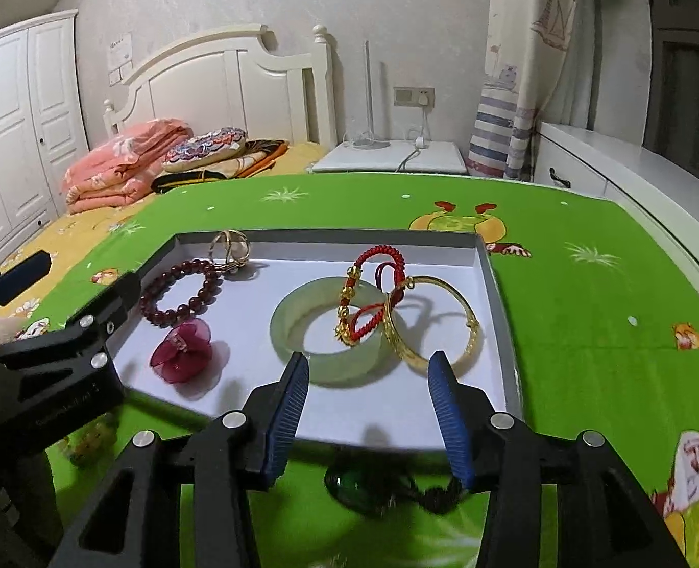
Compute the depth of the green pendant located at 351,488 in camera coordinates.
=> Approx. 0.125 m.
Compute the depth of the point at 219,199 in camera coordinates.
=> Approx. 0.441 m.
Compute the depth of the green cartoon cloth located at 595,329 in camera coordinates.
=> Approx. 0.180 m.
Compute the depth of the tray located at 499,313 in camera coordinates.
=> Approx. 0.169 m.
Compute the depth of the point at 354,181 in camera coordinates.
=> Approx. 0.433 m.
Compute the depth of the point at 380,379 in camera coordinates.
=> Approx. 0.175 m.
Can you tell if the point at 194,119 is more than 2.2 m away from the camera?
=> No.
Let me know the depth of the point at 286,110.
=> Approx. 1.277 m.
